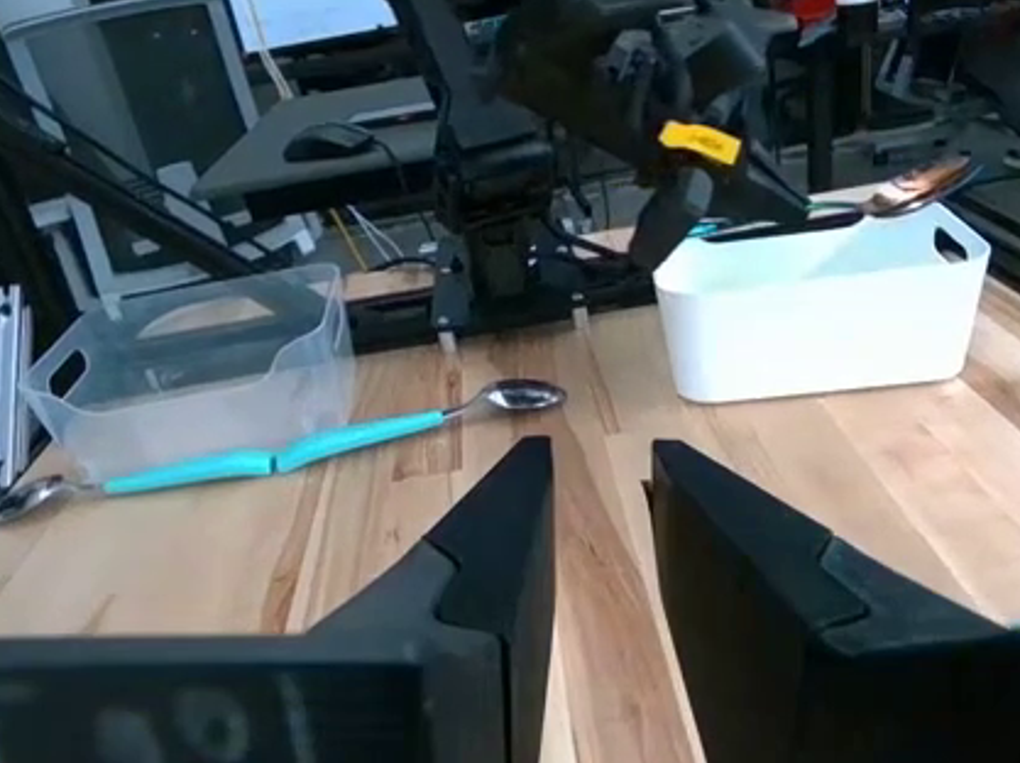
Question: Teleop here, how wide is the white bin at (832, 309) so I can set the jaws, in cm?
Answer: 18.1 centimetres.

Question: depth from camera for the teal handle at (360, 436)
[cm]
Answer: 51.1 centimetres.

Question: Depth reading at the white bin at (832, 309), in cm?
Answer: 46.1 centimetres.

